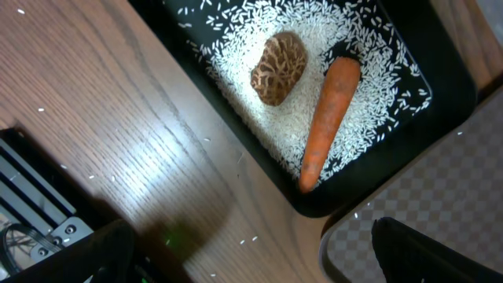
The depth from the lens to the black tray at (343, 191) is 10.3 inches.
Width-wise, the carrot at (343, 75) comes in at 1.0 inches.
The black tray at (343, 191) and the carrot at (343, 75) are 4.6 inches apart.
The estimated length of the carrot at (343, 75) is 5.3 inches.
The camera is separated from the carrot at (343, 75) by 8.7 inches.
